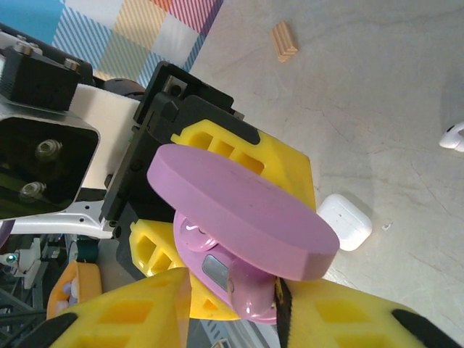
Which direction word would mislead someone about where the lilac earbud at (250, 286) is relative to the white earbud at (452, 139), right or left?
right
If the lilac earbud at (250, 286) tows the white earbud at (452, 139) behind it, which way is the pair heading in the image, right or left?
left
